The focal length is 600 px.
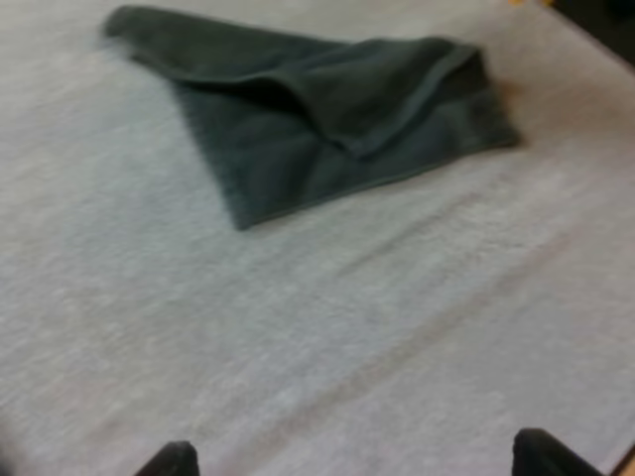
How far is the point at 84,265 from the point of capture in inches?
13.99

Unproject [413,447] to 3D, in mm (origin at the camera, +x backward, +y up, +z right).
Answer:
(-343, -113, 47)

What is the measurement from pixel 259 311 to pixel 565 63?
0.384 meters

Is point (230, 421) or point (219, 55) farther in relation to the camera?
point (219, 55)

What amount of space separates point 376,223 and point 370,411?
130mm

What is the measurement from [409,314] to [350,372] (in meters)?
0.057

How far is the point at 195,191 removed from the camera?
39.7 centimetres

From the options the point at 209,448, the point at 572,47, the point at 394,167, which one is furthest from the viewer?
the point at 572,47

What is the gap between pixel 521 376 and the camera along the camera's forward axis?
38.3cm

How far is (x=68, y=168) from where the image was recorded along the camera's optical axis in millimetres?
386

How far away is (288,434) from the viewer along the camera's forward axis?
332 millimetres

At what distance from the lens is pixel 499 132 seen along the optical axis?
19.34 inches

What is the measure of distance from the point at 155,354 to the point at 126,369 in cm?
1.7

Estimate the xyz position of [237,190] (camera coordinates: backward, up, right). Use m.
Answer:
(-0.403, 0.038, -0.062)

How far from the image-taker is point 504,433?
14.19 inches

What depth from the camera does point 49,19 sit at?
0.447 meters

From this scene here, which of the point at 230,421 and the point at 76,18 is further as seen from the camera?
the point at 76,18

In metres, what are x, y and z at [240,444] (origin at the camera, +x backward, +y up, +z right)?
(-0.324, -0.105, -0.048)

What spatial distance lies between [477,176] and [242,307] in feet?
0.694

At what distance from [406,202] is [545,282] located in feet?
0.365

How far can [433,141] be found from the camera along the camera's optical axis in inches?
18.33

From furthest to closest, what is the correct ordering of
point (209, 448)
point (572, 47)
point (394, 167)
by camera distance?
point (572, 47)
point (394, 167)
point (209, 448)

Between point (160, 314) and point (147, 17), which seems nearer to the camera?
point (160, 314)
